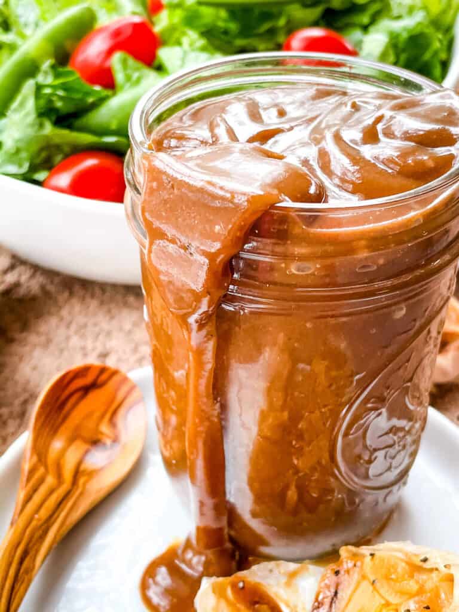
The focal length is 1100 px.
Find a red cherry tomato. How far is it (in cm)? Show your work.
Pixel: (111, 43)
Opposite edges: (73, 69), (152, 28)
Size in pixels = √((152 - 73)² + (69 - 28)²) = 89 px
Actual size ≈ 2.9 cm
Depth = focal length × actual size / size in pixels = 1100 × 2.9 / 89 = 35.8 cm
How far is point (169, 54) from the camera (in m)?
0.355
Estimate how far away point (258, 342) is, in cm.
20.9
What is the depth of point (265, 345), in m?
0.209
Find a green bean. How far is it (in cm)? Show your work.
Pixel: (115, 110)
Opposite edges: (80, 131), (161, 77)
Size in pixels = √((161 - 80)² + (131 - 77)²) = 97 px
Actual size ≈ 2.9 cm
Depth = focal length × actual size / size in pixels = 1100 × 2.9 / 97 = 32.9 cm
